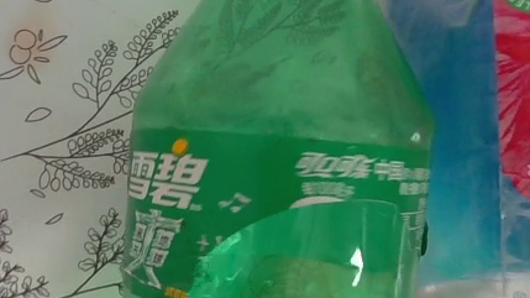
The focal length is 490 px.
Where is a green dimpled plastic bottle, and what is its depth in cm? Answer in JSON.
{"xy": [269, 249], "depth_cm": 7.8}
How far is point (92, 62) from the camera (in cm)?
12.5
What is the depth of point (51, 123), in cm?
12.5
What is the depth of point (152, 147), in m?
0.089
